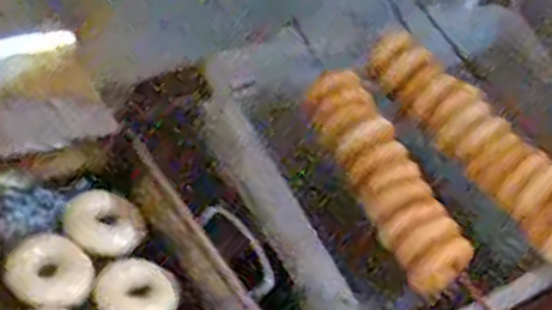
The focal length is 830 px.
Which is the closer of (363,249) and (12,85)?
(12,85)

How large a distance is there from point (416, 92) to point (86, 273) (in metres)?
0.504

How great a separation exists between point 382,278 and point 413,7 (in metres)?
0.367

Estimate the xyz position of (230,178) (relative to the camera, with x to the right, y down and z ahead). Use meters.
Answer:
(-0.057, 0.030, 1.042)

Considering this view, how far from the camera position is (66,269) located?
3.186 feet

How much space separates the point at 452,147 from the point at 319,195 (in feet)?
0.711

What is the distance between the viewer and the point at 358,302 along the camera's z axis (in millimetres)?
1000

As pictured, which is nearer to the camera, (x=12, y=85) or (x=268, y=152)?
(x=12, y=85)

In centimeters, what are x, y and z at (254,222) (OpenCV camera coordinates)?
(-2.7, 8.4, 104.5)

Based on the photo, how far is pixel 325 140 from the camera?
113.1cm

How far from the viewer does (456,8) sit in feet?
3.501

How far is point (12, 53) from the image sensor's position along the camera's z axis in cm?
102.5

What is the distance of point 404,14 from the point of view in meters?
1.067

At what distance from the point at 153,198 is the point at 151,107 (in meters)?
0.115

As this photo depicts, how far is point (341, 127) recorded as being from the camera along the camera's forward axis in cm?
112.8

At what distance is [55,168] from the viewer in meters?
1.034

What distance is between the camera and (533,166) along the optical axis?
3.704ft

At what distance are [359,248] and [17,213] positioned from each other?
0.445 m

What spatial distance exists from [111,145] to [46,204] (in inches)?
4.21

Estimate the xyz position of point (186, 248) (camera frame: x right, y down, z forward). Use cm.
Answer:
(-10.9, 11.4, 101.2)

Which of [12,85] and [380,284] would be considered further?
[380,284]
